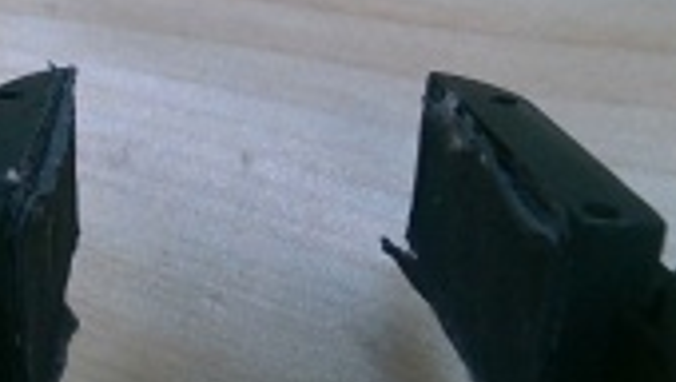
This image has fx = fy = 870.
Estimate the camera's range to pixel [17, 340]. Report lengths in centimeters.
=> 7.4
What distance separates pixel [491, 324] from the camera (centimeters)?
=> 9.0
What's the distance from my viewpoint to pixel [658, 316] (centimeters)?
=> 7.8
